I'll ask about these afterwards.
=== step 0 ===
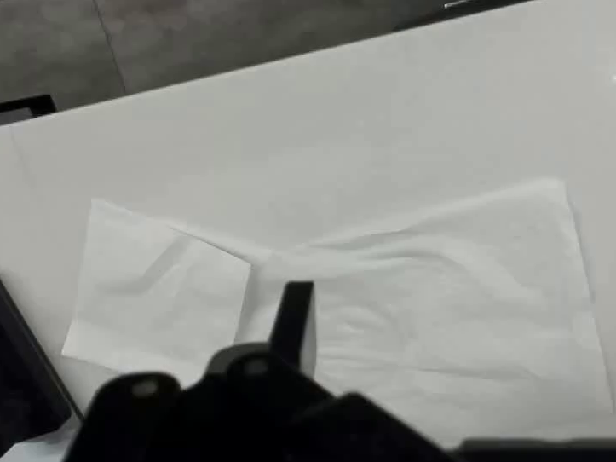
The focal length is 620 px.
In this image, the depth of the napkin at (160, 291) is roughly 457mm.
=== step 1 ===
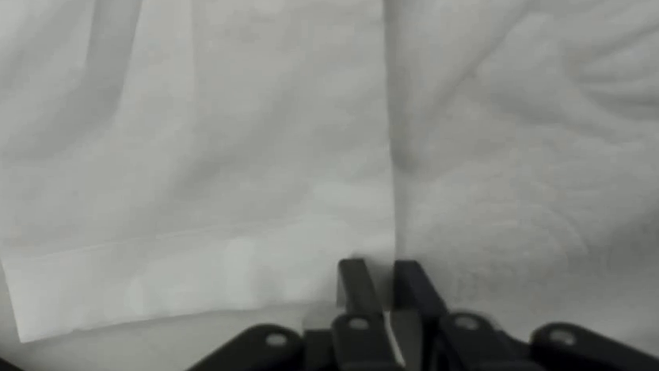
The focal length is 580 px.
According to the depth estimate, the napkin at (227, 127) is 161mm from the camera.
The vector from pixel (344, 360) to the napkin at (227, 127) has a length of 78mm.
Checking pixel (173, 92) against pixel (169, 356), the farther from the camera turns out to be pixel (169, 356).
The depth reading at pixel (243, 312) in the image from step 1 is 192mm.
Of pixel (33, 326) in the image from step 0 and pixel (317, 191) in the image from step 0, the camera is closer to pixel (317, 191) in the image from step 0.
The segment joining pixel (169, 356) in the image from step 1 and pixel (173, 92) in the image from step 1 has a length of 95mm.
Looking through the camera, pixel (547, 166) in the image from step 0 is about 373mm away.
